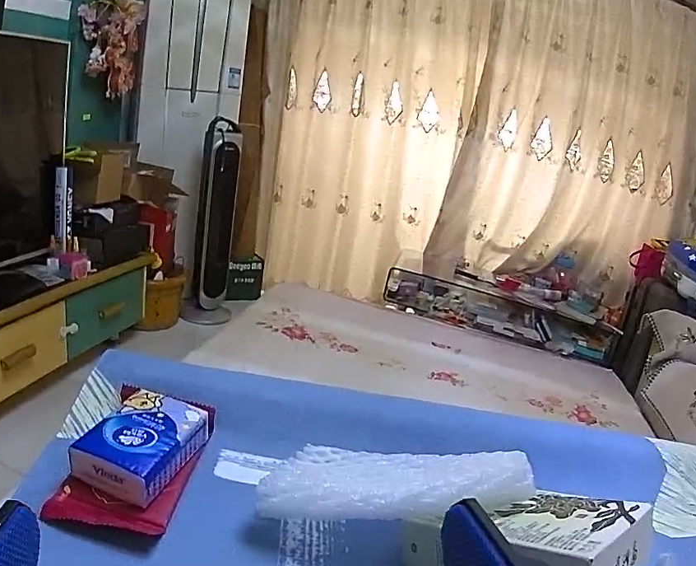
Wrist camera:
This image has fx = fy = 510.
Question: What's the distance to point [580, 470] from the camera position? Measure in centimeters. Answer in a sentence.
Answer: In camera coordinates, point [580, 470] has a depth of 35.2 cm.

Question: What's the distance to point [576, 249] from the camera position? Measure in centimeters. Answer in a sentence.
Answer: In camera coordinates, point [576, 249] has a depth of 267.8 cm.

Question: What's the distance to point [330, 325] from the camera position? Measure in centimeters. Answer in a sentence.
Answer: In camera coordinates, point [330, 325] has a depth of 213.7 cm.

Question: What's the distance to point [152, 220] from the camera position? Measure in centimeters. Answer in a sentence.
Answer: In camera coordinates, point [152, 220] has a depth of 211.9 cm.

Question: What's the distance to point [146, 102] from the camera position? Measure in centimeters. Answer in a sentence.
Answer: In camera coordinates, point [146, 102] has a depth of 222.6 cm.

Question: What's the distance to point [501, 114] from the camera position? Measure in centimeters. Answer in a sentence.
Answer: In camera coordinates, point [501, 114] has a depth of 259.6 cm.

